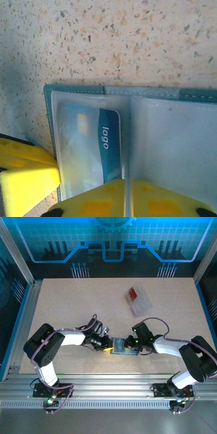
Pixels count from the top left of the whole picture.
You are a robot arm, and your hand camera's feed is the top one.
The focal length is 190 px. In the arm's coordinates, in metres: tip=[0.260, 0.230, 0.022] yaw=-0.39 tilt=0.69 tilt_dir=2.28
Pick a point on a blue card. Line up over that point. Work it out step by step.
Blue card: pixel (107, 145)
Going straight down, the gripper lands at: (139, 179)
Gap right in the picture ≈ -0.017 m
Gap up in the picture ≈ 0.018 m
Picture right, in the arm's axes = (cos(yaw), sin(yaw)) = (cos(-0.39), sin(-0.39)) = (0.925, -0.380)
Picture up, in the arm's axes = (-sin(yaw), cos(yaw)) = (0.380, 0.925)
Move = gap right × picture right + gap up × picture up = -0.017 × (0.925, -0.380) + 0.018 × (0.380, 0.925) = (-0.009, 0.023) m
New position = tip + move = (0.260, 0.230) + (-0.009, 0.023) = (0.251, 0.253) m
Distance to move = √((-0.009)² + 0.023²) = 0.025 m
Lined up already (within 0.02 m)? 0.025 ≥ 0.02, so no
